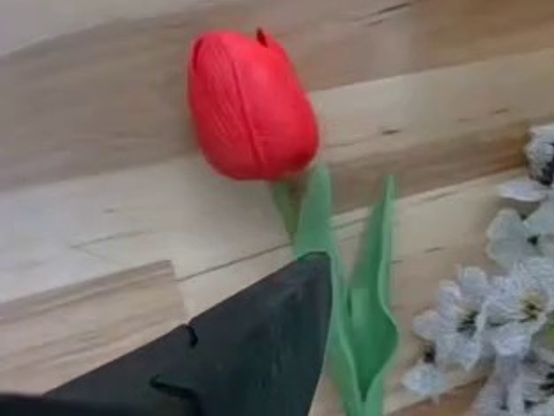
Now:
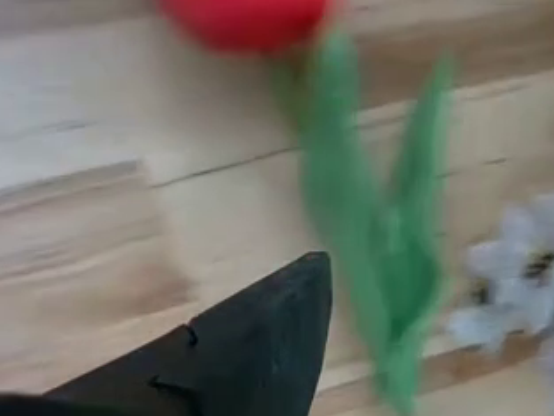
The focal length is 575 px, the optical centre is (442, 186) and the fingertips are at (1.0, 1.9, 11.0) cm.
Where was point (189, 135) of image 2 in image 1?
[210, 239]
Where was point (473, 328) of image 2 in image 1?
[423, 382]
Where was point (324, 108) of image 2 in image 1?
[310, 215]
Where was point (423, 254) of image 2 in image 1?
[383, 321]
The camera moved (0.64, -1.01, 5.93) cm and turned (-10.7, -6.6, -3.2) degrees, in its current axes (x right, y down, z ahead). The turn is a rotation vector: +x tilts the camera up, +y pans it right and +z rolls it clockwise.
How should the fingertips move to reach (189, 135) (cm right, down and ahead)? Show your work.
Same point in image 1: (210, 239)
Lens distortion: small
Without the rotation = (210, 239) rotated by (10.7, 6.6, 3.2) degrees = (284, 120)
Parallax in x = 284 - 189 = 95 px
Pixels from centre = 284 - 442 = -158 px
Depth = (focal length * move right - pixels from centre * move ahead) / parallax = (575 * 0.64 - (-158) * 5.93) / 95 = (368 - (-936.94)) / 95 = 1304.94 / 95 = 13.7 cm
Right of the camera = (x - centre x) * depth / focal length = (189 - 442) * 13.7 / 575 = -6.0 cm
Down from the camera = (y - centre y) * depth / focal length = (135 - 186) * 13.7 / 575 = -1.2 cm
From the fingertips = (right, down, depth) - fingertips = (-6.0, -1.2, 13.7) - (1.0, 1.9, 11.0) = (-7.0, -3.1, 2.7) cm
Between the fingers? no
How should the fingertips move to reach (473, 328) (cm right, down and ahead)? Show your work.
Same point in image 1: (423, 382)
Lens distortion: small
Without the rotation = (423, 382) rotated by (10.7, 6.6, 3.2) degrees = (481, 269)
Parallax in y = 269 - 328 = -59 px
Pixels from centre = 269 - 186 = 83 px
Depth = (focal length * move down - pixels from centre * move ahead) / parallax = (575 * (-1.01) - 83 * 5.93) / (-59) = (-580.75 - 492.19) / (-59) = -1072.94 / (-59) = 18.2 cm
Right of the camera = (x - centre x) * depth / focal length = (473 - 442) * 18.2 / 575 = 1.0 cm
Down from the camera = (y - centre y) * depth / focal length = (328 - 186) * 18.2 / 575 = 4.5 cm
From the fingertips = (right, down, depth) - fingertips = (1.0, 4.5, 18.2) - (1.0, 1.9, 11.0) = (0.0, 2.6, 7.2) cm
Between the fingers? no
